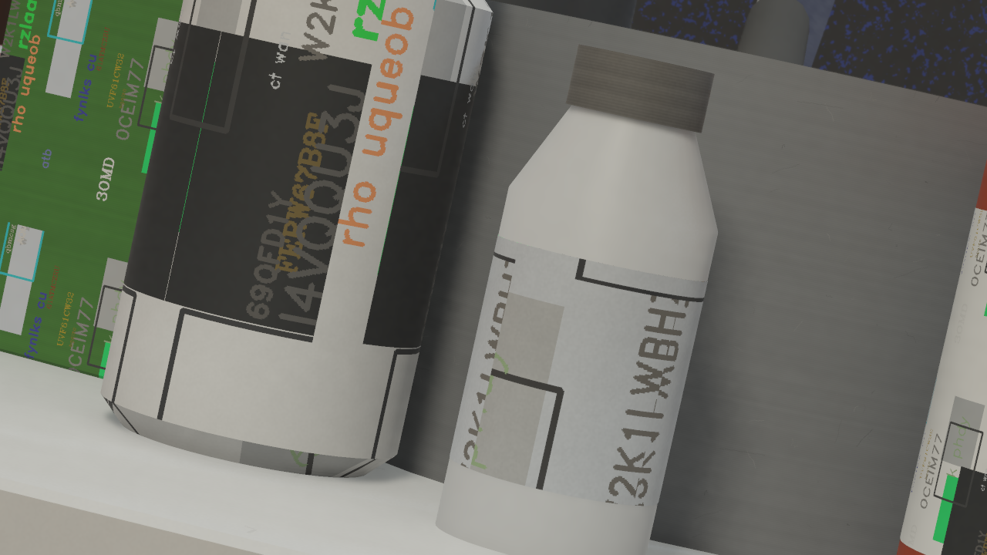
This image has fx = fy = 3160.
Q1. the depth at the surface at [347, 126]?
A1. Roughly 70.3 centimetres

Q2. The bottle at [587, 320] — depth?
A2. Roughly 66.0 centimetres

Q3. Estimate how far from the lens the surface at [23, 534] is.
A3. Roughly 61.8 centimetres

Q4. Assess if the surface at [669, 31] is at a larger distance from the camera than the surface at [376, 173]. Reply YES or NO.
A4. YES

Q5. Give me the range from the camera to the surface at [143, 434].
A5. Roughly 72.2 centimetres

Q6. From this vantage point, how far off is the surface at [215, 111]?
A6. Roughly 70.8 centimetres

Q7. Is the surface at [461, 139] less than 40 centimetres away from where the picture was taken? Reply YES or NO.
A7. NO

